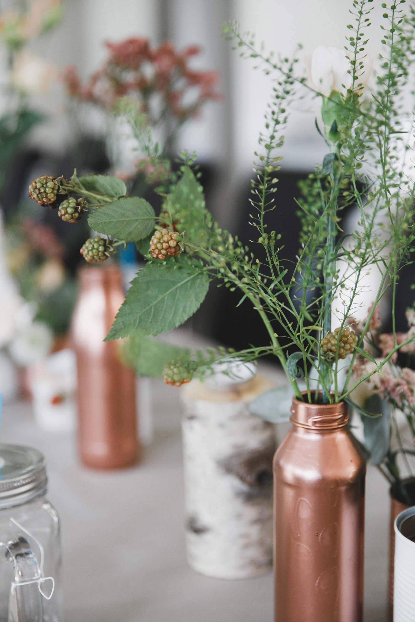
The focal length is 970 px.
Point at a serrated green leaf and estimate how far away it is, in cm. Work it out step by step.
Position in the image: (160, 300)
Edges: (105, 339), (203, 274)
Size in the image = √((203 - 105)² + (339 - 274)²) = 118 px
Physical size ≈ 7.8 cm
Distance = focal length × physical size / size in the image = 970 × 7.8 / 118 = 64.1 cm
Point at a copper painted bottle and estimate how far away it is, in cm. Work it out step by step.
Position in the image: (103, 374)
Edges: (94, 266), (111, 468)
Size in the image = √((111 - 94)² + (468 - 266)²) = 203 px
Physical size ≈ 20.2 cm
Distance = focal length × physical size / size in the image = 970 × 20.2 / 203 = 96.5 cm
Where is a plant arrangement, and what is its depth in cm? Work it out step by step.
Position in the image: (146, 94)
Edges: (65, 70), (199, 110)
Size in the image = √((199 - 65)² + (110 - 70)²) = 140 px
Physical size ≈ 14.8 cm
Distance = focal length × physical size / size in the image = 970 × 14.8 / 140 = 102.5 cm
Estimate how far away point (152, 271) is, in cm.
64.2
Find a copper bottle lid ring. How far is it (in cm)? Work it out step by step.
Position in the image: (319, 417)
Edges: (291, 413), (349, 417)
Size in the image = √((349 - 291)² + (417 - 413)²) = 58 px
Physical size ≈ 3.9 cm
Distance = focal length × physical size / size in the image = 970 × 3.9 / 58 = 65.2 cm
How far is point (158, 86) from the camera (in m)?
1.017
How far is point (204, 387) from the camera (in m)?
0.794
